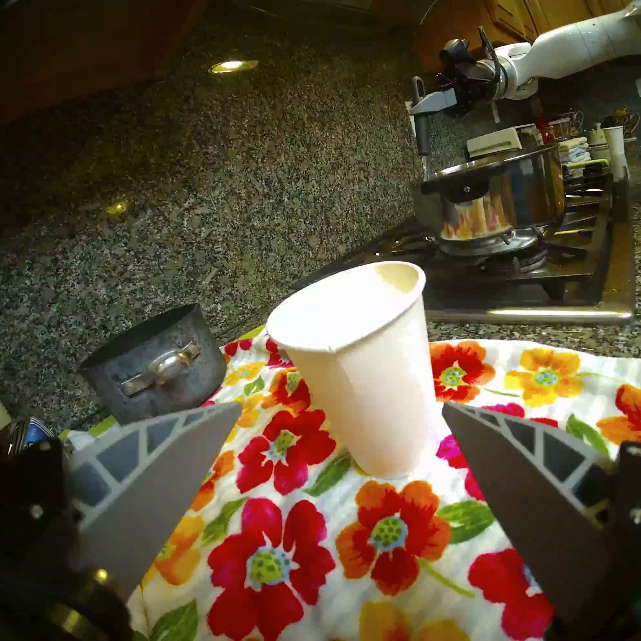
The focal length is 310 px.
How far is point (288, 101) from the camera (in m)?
0.632
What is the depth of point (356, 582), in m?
0.131
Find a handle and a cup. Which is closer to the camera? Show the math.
Handle: at (175, 361), depth ≈ 30.7 cm
Cup: at (368, 381), depth ≈ 13.5 cm
Comparison: 13.5 < 30.7
Closer: cup
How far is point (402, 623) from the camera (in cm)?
10.8
